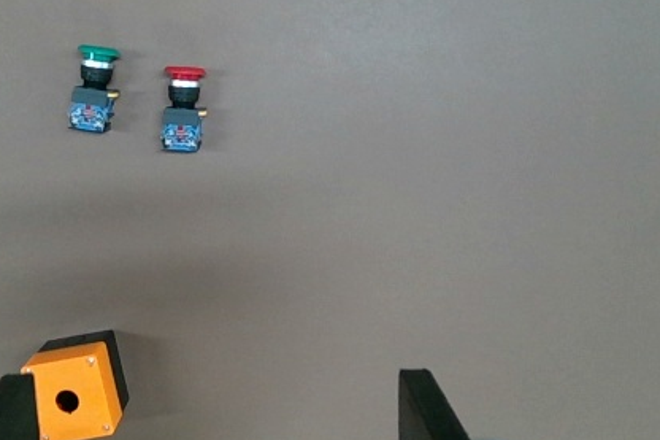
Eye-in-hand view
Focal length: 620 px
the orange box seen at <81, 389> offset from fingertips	5.8 inches left, 7.7 inches down, 14.7 inches forward
